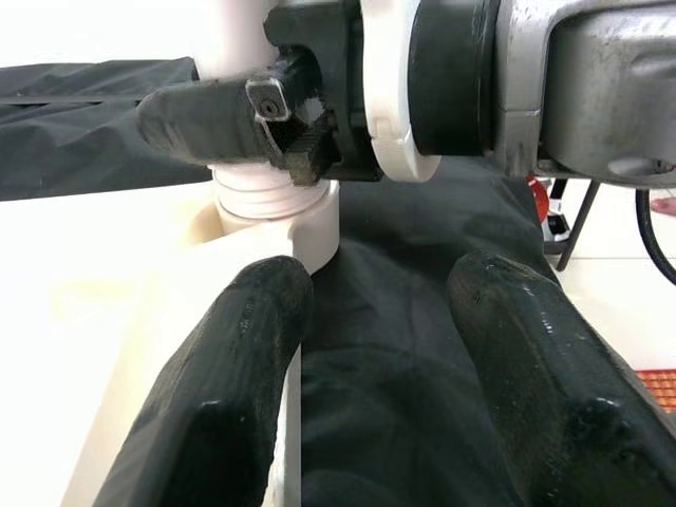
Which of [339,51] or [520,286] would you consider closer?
[520,286]

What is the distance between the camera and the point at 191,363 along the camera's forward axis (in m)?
0.060

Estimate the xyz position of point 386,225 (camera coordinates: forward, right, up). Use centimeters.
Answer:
(21.2, 2.1, 1.4)

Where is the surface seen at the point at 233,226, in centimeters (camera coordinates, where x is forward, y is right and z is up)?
(17.4, -4.4, 1.1)

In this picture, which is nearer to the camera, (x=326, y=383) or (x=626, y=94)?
(x=626, y=94)

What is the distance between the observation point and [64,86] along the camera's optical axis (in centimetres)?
38.2

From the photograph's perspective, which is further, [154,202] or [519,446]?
[154,202]

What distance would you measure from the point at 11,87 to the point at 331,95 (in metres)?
0.420

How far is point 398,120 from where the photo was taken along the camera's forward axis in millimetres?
116

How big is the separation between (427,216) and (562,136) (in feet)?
0.359

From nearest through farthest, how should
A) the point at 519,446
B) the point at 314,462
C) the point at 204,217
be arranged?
1. the point at 519,446
2. the point at 314,462
3. the point at 204,217

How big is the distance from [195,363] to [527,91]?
3.77 inches

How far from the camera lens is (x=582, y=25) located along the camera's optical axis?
3.60 inches

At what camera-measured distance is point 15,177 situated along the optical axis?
0.268 meters

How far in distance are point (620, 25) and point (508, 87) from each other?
24 millimetres

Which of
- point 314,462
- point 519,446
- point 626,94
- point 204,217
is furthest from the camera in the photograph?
point 204,217

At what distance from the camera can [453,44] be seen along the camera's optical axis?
10.6cm

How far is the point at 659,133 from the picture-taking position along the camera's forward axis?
9.0 cm

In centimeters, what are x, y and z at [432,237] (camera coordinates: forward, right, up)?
(20.6, 4.3, 0.8)

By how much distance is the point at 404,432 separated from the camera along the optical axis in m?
0.135

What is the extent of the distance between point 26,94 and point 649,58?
0.461 metres

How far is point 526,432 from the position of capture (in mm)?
65

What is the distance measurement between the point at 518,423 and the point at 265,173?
11.5 centimetres
